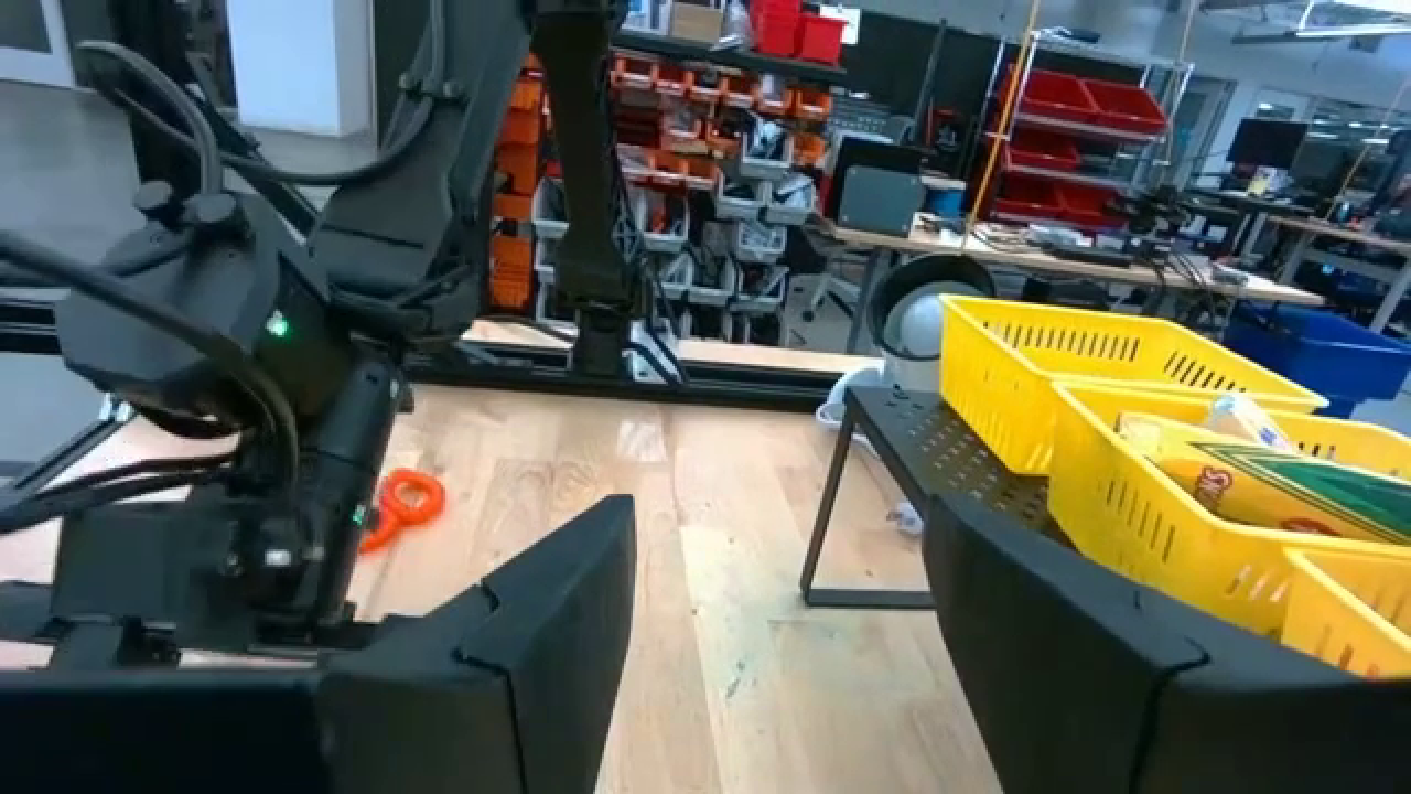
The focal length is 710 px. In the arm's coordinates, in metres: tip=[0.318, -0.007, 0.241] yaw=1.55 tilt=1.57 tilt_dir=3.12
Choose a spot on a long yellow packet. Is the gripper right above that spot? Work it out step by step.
Long yellow packet: at (1262, 486)
Where the gripper would land: below the image
Gap right in the image ~ 0.164 m
Gap up in the image ~ 0.097 m
Image right, in the arm's axes = (cos(yaw), sin(yaw)) = (cos(1.55), sin(1.55)) = (0.021, 1.000)
Image up, in the arm's axes = (-sin(yaw), cos(yaw)) = (-1.000, 0.021)
Move = gap right * image right + gap up * image up = 0.164 * (0.021, 1.000) + 0.097 * (-1.000, 0.021) = (-0.094, 0.166) m
New position = tip + move = (0.318, -0.007) + (-0.094, 0.166) = (0.224, 0.159) m
Distance to move = sqrt((-0.094)**2 + 0.166**2) = 0.191 m
Lined up (within 0.02 m)? 0.191 >= 0.02, so no
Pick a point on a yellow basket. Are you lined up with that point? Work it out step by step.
Yellow basket: at (993, 362)
Where the gripper would land: below the image
Gap right in the image ~ 0.131 m
Gap up in the image ~ 0.231 m
Image right, in the arm's axes = (cos(yaw), sin(yaw)) = (cos(1.55), sin(1.55)) = (0.021, 1.000)
Image up, in the arm's axes = (-sin(yaw), cos(yaw)) = (-1.000, 0.021)
Move = gap right * image right + gap up * image up = 0.131 * (0.021, 1.000) + 0.231 * (-1.000, 0.021) = (-0.228, 0.136) m
New position = tip + move = (0.318, -0.007) + (-0.228, 0.136) = (0.090, 0.129) m
Distance to move = sqrt((-0.228)**2 + 0.136**2) = 0.265 m
Lined up (within 0.02 m)? 0.265 >= 0.02, so no
